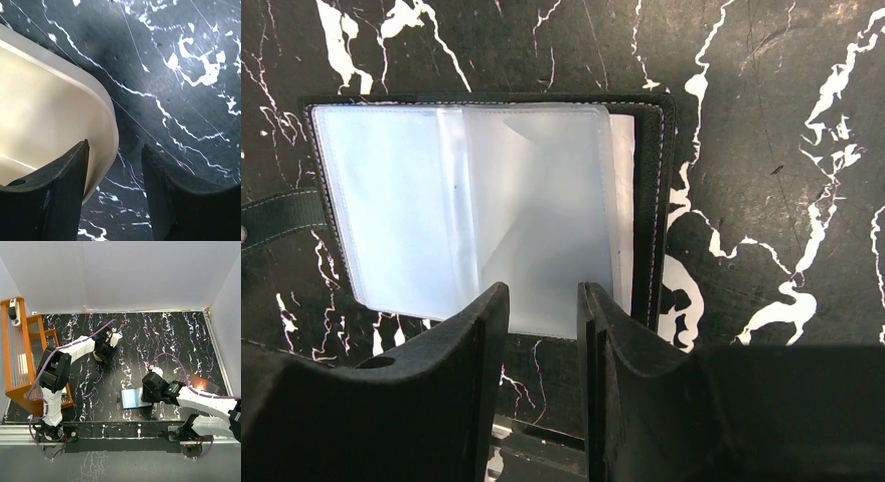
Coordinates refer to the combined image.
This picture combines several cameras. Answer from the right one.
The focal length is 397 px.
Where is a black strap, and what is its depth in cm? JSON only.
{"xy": [281, 214], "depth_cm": 18.1}
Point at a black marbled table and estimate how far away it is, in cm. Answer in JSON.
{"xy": [764, 151], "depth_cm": 13.3}
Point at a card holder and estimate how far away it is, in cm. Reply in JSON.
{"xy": [482, 210], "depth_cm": 15.8}
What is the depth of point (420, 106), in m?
0.150
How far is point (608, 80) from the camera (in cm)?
13.8
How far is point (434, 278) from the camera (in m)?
0.177
